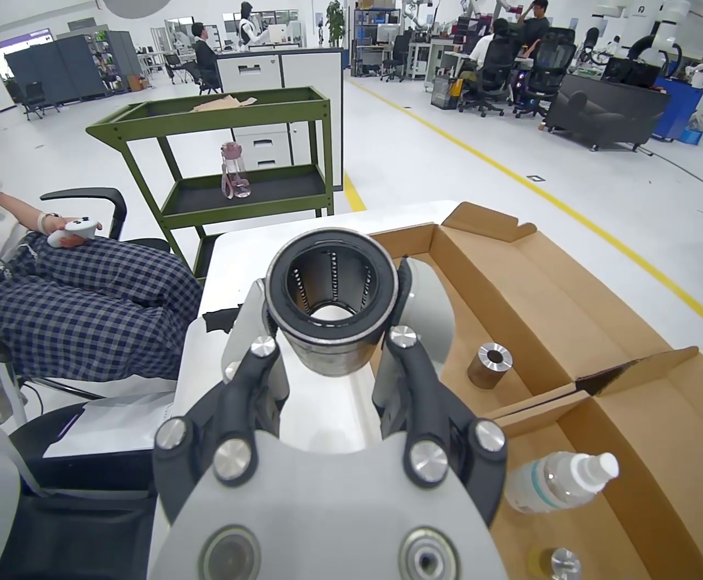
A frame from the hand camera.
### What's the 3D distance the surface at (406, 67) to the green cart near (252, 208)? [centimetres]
~610.8 cm.

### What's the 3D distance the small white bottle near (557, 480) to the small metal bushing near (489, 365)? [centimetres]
~12.9 cm.

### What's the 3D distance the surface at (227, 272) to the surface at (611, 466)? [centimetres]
~56.8 cm.

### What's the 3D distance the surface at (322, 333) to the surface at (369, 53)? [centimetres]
~689.2 cm.

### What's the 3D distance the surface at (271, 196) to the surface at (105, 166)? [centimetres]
~257.0 cm.

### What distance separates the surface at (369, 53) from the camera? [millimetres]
~5146 mm.

